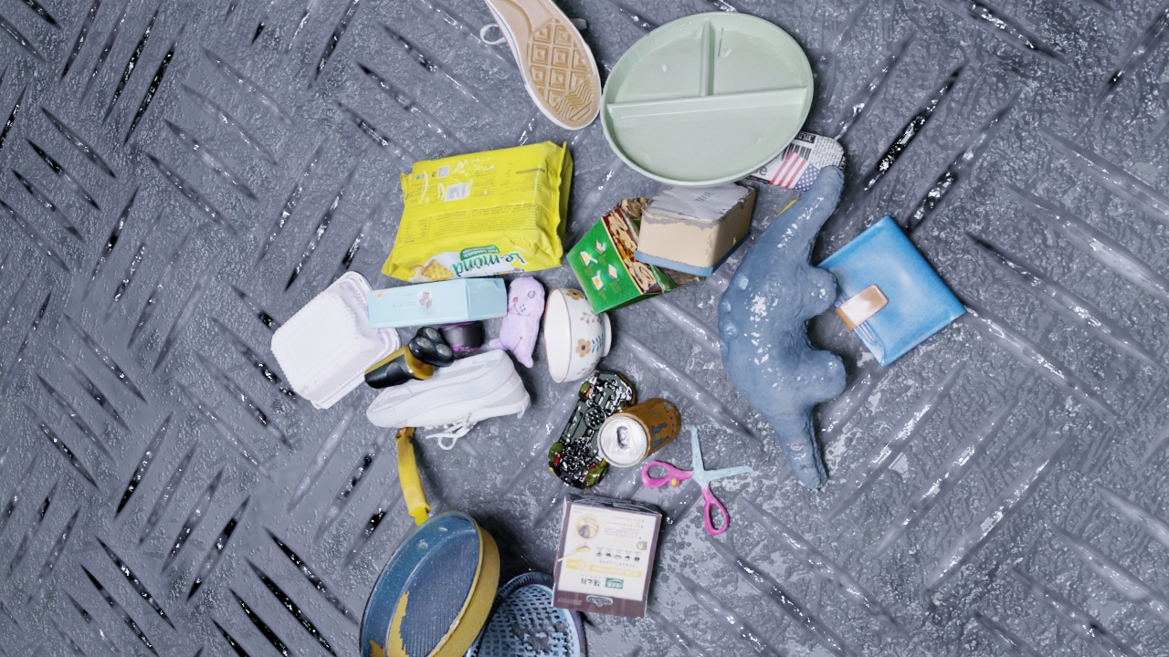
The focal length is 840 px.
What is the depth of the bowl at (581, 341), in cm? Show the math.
Edges: (573, 288), (573, 381)
Actual size across the view ~ 11.0 cm
Size in the image = 381 - 288 = 93 px
Depth = focal length * actual size / size in the image = 840 * 11.0 / 93 = 99.4 cm
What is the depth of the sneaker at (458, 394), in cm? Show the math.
Edges: (370, 421), (514, 365)
Actual size across the view ~ 19.9 cm
Size in the image = sqrt((514 - 370)**2 + (421 - 365)**2) = 155 px
Depth = focal length * actual size / size in the image = 840 * 19.9 / 155 = 107.8 cm
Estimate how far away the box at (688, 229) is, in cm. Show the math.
Edges: (639, 229), (749, 229)
Actual size across the view ~ 11.7 cm
Size in the image = 749 - 639 = 110 px
Depth = focal length * actual size / size in the image = 840 * 11.7 / 110 = 89.3 cm
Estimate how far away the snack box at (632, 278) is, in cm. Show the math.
Edges: (617, 204), (669, 291)
Actual size across the view ~ 11.7 cm
Size in the image = sqrt((669 - 617)**2 + (291 - 204)**2) = 101 px
Depth = focal length * actual size / size in the image = 840 * 11.7 / 101 = 97.3 cm
